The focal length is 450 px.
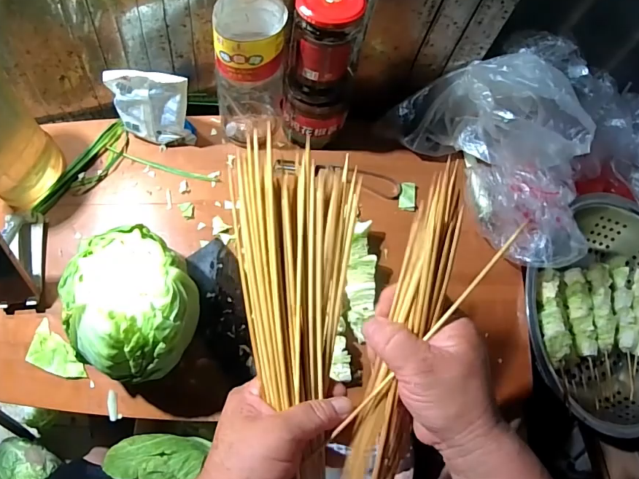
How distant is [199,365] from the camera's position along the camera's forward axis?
1.611ft

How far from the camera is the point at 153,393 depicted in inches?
19.10

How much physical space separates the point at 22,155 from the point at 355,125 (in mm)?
439

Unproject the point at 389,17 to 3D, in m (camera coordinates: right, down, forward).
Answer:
(0.074, -0.253, 0.460)

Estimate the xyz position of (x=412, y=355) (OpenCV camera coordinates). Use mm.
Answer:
(55, 70, 261)

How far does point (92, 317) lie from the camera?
362 mm

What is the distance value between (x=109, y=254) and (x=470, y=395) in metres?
0.347

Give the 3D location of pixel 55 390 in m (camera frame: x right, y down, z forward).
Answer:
(-0.329, 0.177, 0.459)

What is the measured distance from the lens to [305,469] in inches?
11.18

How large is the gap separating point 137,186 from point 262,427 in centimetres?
39.7

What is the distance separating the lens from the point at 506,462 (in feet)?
0.807

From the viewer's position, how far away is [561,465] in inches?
27.06

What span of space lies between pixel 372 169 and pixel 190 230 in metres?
0.247

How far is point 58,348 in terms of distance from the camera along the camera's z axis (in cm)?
47.5

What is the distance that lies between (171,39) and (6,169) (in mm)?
262

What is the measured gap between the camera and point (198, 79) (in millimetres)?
570

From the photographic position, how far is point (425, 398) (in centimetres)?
25.6

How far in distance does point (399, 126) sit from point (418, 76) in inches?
2.87
